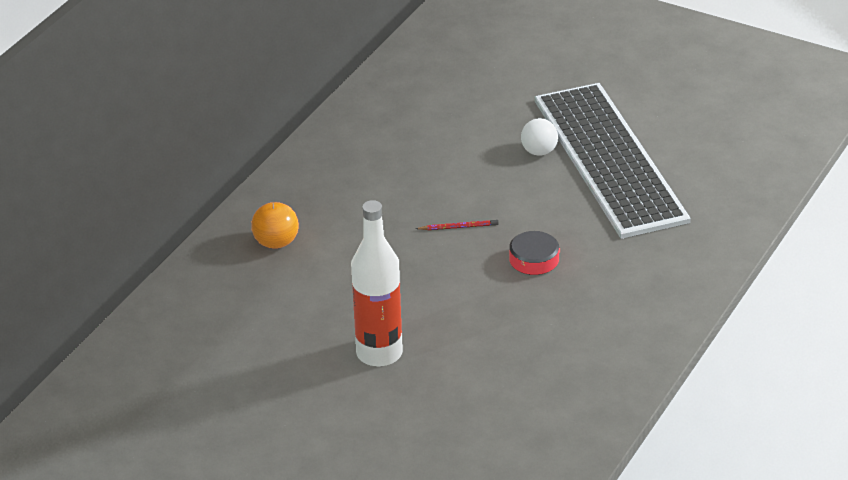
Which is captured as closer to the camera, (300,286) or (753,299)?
(300,286)

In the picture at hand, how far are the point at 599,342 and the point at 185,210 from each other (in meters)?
0.81

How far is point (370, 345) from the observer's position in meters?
3.64

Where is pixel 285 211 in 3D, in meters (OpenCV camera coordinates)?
(-0.238, -0.049, 3.877)

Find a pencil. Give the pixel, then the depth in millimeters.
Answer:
[459, 225], 3936 millimeters

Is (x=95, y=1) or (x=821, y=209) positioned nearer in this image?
(x=95, y=1)

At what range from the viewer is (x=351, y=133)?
13.668ft

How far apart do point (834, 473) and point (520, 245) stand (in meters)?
1.24

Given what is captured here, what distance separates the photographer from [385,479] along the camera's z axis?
3.47 metres

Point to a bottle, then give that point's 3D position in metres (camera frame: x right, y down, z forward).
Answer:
(376,293), at (-0.075, 0.085, 3.571)

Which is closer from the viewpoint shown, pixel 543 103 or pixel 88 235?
pixel 88 235

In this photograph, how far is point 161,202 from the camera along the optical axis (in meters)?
3.94

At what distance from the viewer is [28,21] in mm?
6168

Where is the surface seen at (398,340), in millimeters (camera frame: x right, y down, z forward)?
(-41, 163, 3659)

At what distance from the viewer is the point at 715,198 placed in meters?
3.99

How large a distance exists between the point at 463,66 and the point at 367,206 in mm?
878

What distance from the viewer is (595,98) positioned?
165.71 inches

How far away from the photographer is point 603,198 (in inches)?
156.48

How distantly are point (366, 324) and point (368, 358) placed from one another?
0.07 m
